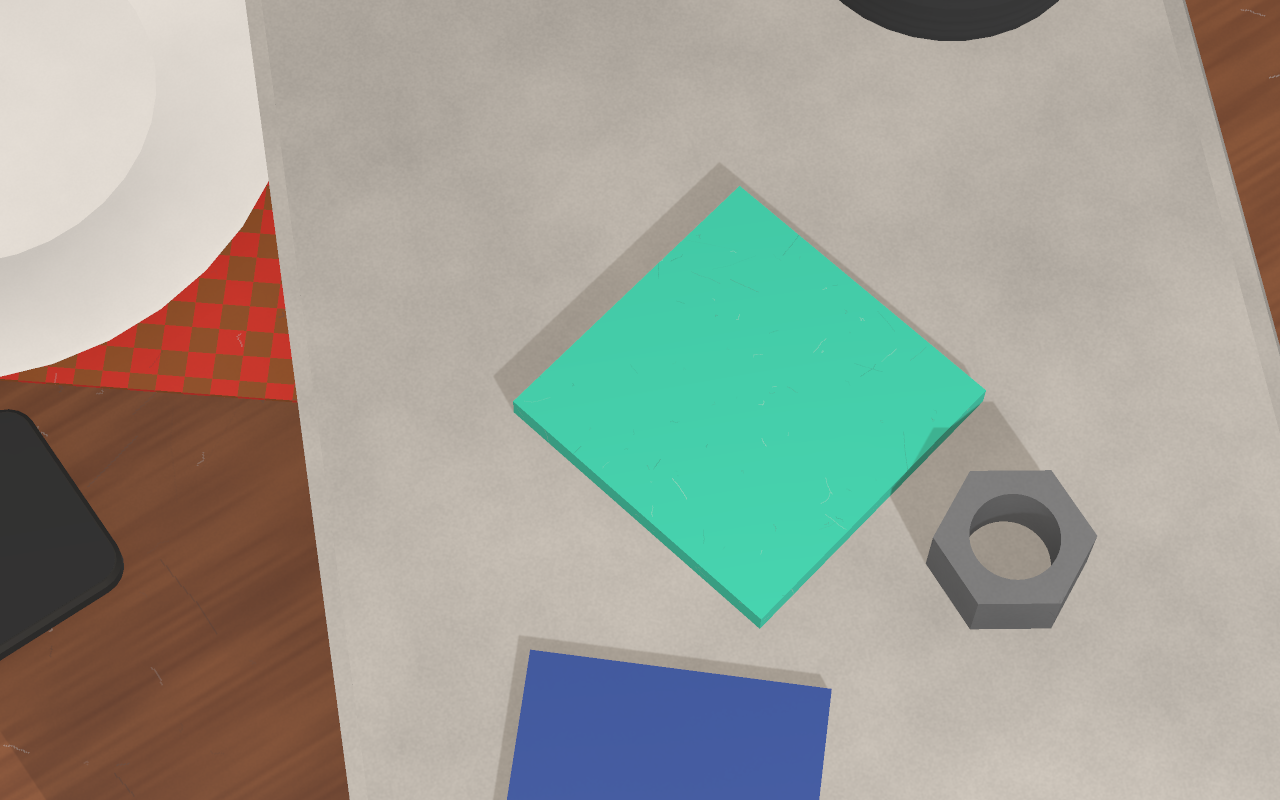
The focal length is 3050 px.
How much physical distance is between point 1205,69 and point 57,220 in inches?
15.60

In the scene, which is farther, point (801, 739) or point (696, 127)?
point (696, 127)

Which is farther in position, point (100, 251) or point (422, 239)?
point (100, 251)

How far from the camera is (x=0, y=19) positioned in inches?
41.47

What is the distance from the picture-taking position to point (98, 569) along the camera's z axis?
970mm

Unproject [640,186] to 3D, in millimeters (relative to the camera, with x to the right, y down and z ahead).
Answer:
(0, -52, 739)

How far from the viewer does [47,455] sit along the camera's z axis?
98.5 cm

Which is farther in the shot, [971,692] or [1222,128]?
[1222,128]

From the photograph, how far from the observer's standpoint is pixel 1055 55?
2.478 feet

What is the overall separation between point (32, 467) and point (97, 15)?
6.70 inches

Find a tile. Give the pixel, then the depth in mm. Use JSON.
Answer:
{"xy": [749, 405], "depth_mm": 709}

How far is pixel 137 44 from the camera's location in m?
1.050

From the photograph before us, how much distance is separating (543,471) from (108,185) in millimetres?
366

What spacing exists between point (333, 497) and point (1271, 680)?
218 millimetres

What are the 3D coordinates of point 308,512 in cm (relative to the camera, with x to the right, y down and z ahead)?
(-10.7, 3.6, 98.7)

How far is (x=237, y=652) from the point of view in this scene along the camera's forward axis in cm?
96.8

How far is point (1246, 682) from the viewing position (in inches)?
27.17

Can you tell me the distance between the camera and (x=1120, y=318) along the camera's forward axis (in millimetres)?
726
